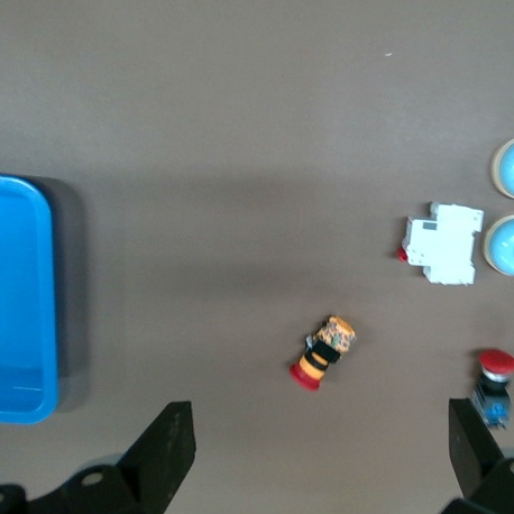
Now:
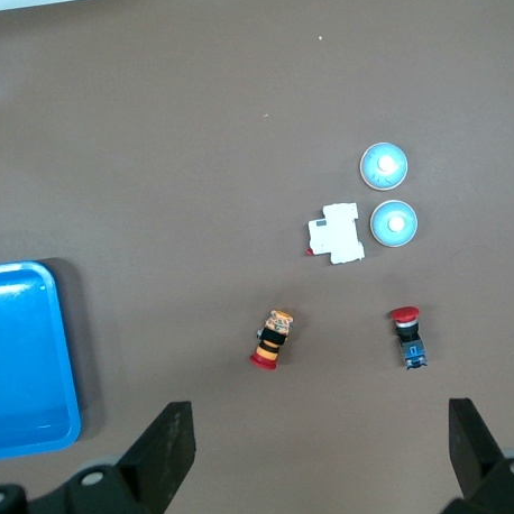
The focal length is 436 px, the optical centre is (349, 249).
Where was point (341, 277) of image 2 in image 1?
[428, 295]
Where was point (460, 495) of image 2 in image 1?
on the gripper
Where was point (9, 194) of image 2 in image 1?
[2, 74]
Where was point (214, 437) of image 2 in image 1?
[220, 443]
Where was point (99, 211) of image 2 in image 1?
[127, 130]
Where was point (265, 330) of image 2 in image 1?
[318, 342]
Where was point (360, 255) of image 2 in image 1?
[468, 280]
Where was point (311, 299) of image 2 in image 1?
[382, 312]
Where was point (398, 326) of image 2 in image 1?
[486, 374]
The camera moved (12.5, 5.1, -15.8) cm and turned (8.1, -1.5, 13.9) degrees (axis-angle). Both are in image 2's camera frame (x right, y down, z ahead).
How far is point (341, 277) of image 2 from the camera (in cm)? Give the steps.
Same point in image 1: (428, 295)
Lens distortion: small
Without the rotation = (428, 295) rotated by (-8.1, 1.5, -13.9) degrees = (458, 336)
Disparity in x = 458 - 341 = 117 px
Pixels from centre = 458 - 349 = 109 px
Depth = (focal length * move right - pixels from centre * move ahead) / disparity = (436 * 12.5 - 109 * (-15.8)) / 117 = (5450 - (-1722.2)) / 117 = 7172.2 / 117 = 61.3 cm
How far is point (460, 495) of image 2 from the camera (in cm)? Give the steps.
Same point in image 1: it moves with the camera, so can't triangulate
Depth by eye ≈ 62.9 cm
